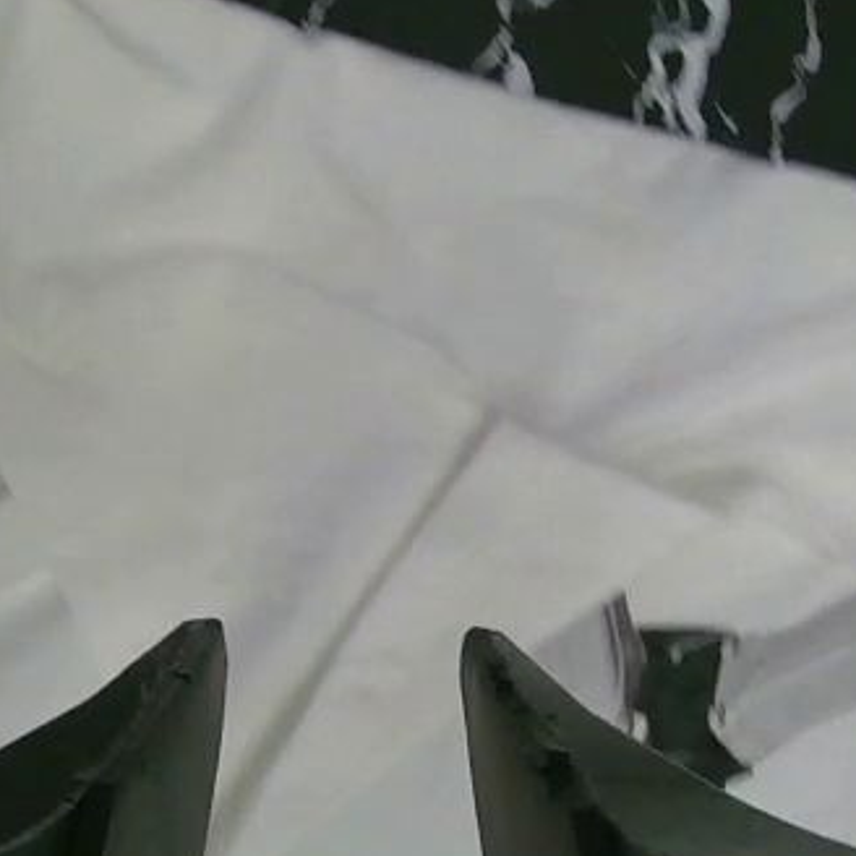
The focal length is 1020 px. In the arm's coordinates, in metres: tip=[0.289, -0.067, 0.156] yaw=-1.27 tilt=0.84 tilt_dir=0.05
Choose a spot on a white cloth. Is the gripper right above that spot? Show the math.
White cloth: at (353, 353)
Spot straight below the gripper: (209, 565)
Gap right in the picture ≈ 0.042 m
Gap up in the picture ≈ 0.060 m
Picture right, in the arm's axes = (cos(yaw), sin(yaw)) = (cos(-1.27), sin(-1.27)) = (0.296, -0.955)
Picture up, in the arm's axes = (-sin(yaw), cos(yaw)) = (0.955, 0.296)
Move = gap right × picture right + gap up × picture up = 0.042 × (0.296, -0.955) + 0.060 × (0.955, 0.296) = (0.070, -0.022) m
New position = tip + move = (0.289, -0.067) + (0.070, -0.022) = (0.359, -0.089) m
Length of the move = √(0.070² + (-0.022)²) = 0.073 m
Lined up (within 0.02 m)? 0.073 ≥ 0.02, so no
